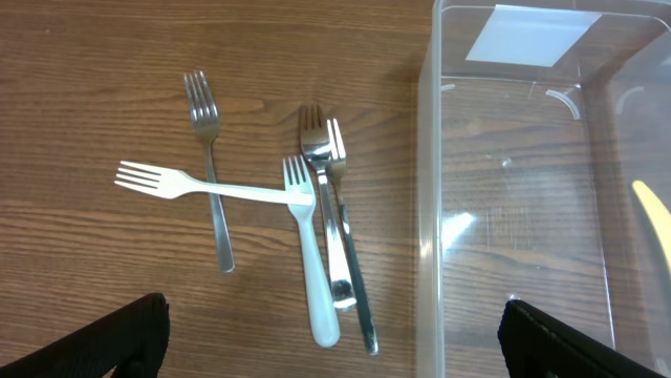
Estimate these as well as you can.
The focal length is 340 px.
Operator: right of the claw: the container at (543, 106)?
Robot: yes
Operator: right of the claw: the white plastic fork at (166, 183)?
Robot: no
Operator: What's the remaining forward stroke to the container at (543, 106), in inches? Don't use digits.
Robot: ten inches
